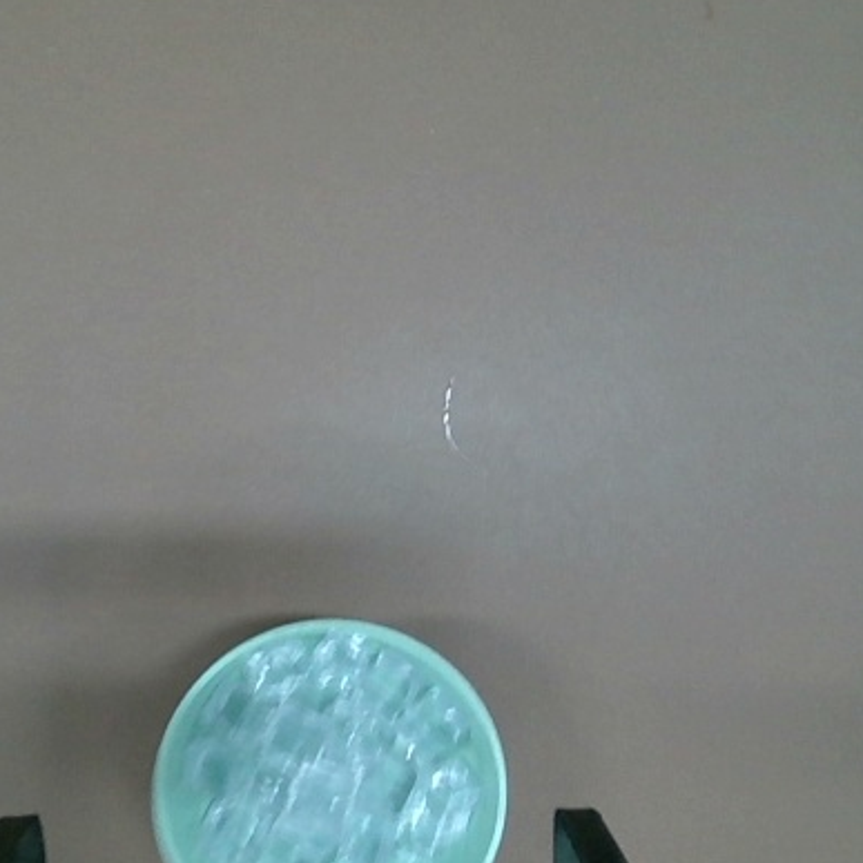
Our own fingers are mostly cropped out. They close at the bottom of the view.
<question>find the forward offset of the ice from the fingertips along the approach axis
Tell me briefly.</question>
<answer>Approx. 18.0 cm.</answer>
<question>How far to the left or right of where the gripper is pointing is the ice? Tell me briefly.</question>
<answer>Estimate: 0.4 cm right.</answer>
